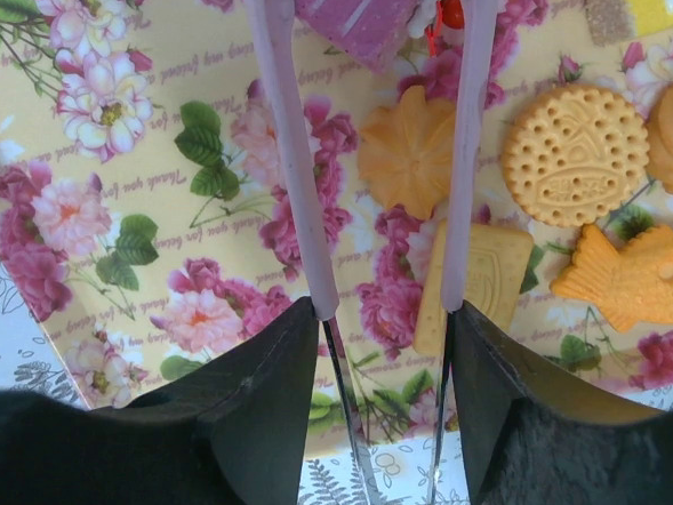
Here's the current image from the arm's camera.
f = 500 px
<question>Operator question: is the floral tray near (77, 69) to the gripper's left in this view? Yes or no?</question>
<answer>yes</answer>
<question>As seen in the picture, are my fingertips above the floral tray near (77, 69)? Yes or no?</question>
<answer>no</answer>
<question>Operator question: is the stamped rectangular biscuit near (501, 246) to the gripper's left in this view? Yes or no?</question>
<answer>no</answer>
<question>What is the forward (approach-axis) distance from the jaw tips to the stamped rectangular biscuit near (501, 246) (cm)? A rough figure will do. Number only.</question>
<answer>3</answer>
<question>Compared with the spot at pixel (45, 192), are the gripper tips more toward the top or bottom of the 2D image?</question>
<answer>bottom</answer>
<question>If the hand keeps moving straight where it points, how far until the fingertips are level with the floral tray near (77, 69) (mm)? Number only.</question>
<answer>78</answer>
